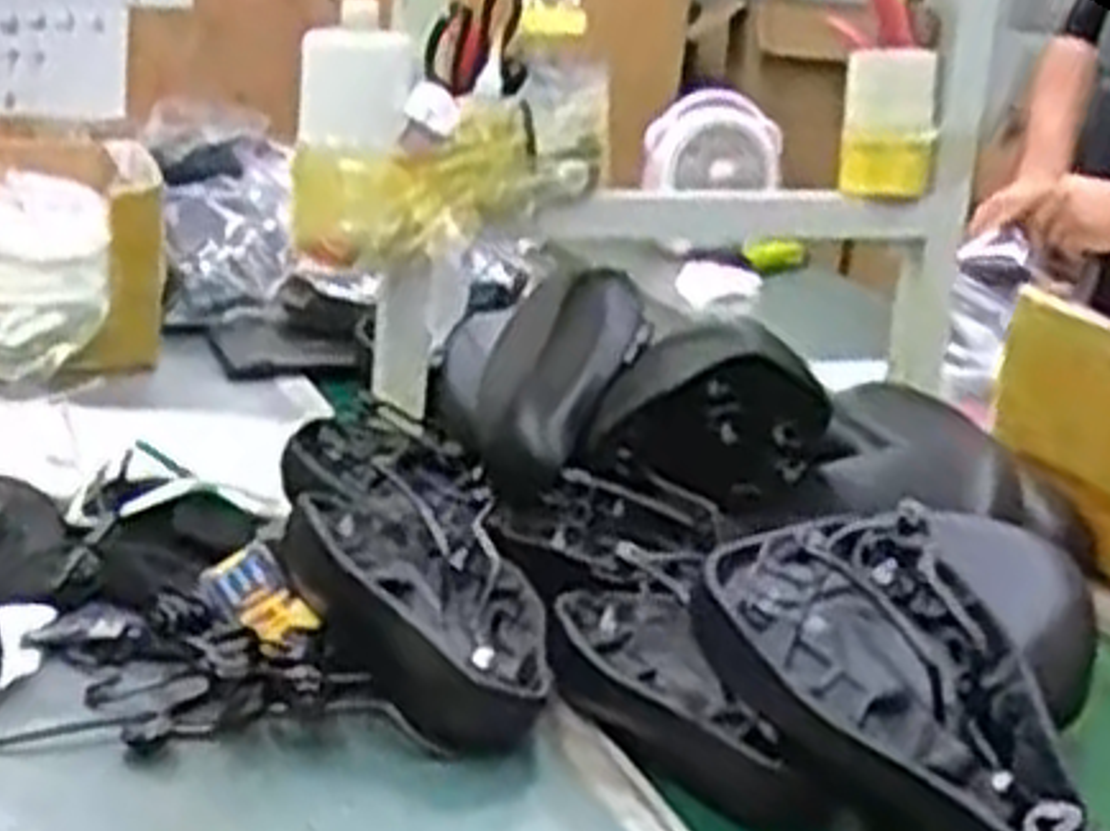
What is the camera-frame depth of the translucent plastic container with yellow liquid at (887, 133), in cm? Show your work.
Opposite edges: (896, 47), (883, 199)
Physical span across the view: about 14.5 cm
Apparent span = sqrt((896 - 883)^2 + (199 - 47)^2) = 153 px
Focal length: about 1680 px
Distance = focal length * physical span / apparent span = 1680 * 14.5 / 153 = 159.2 cm
